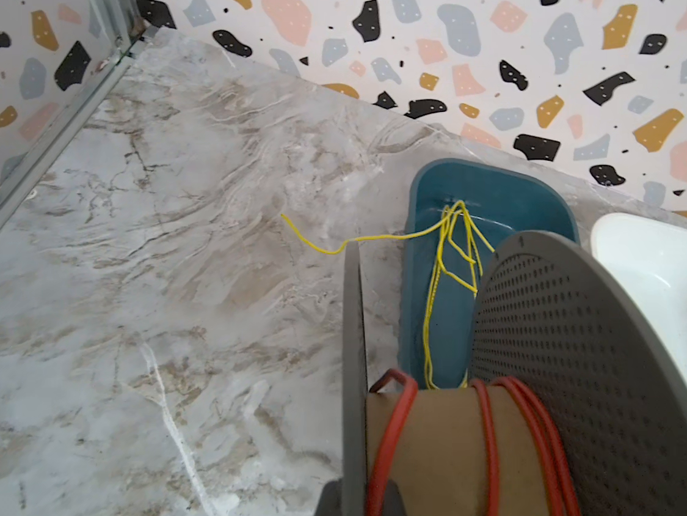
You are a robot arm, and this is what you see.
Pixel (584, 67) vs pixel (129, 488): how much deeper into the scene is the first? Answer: That's about 13.6cm.
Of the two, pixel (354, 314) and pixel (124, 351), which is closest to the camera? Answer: Pixel (354, 314) is closer.
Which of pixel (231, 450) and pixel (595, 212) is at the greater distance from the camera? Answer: Pixel (595, 212) lies farther out.
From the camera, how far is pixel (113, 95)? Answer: Close to 45.5cm.
